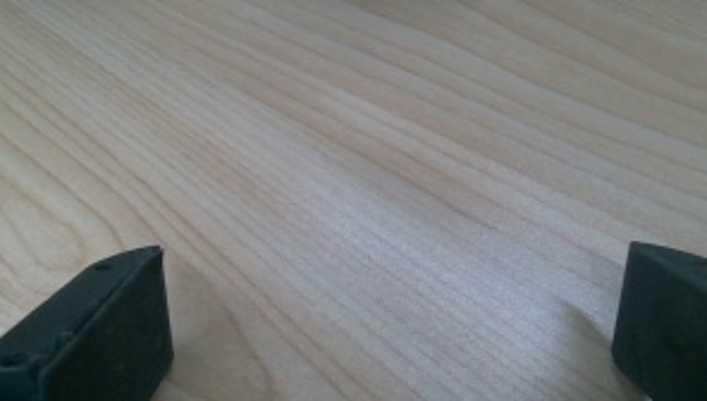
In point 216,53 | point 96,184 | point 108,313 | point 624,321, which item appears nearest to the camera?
point 108,313

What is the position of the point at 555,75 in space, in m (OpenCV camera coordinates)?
(0.052, -0.032, 0.136)

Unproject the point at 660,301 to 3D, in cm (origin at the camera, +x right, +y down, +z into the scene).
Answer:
(4.6, 1.5, 7.7)

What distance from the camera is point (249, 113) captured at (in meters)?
0.128

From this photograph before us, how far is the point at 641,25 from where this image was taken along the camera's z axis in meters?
0.147

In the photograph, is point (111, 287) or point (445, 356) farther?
point (445, 356)

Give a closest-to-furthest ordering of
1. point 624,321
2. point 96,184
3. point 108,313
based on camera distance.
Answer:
point 108,313
point 624,321
point 96,184

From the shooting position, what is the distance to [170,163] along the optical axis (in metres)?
0.120

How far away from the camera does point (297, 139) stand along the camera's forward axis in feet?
0.408

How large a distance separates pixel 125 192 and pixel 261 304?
0.042 metres

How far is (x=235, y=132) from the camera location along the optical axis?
12.5 centimetres

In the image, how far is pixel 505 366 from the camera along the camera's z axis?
0.317 ft

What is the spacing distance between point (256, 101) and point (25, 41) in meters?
0.069

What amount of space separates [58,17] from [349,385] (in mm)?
129

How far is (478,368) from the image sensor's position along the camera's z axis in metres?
0.096

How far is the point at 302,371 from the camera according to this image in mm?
96

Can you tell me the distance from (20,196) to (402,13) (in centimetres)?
10.8

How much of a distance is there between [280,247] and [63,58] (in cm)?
8.3

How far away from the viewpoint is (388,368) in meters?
0.096

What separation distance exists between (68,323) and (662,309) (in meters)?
0.081

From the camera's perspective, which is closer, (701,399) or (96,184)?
(701,399)

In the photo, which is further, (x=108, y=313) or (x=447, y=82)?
(x=447, y=82)

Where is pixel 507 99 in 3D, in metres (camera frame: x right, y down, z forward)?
(0.038, -0.025, 0.132)
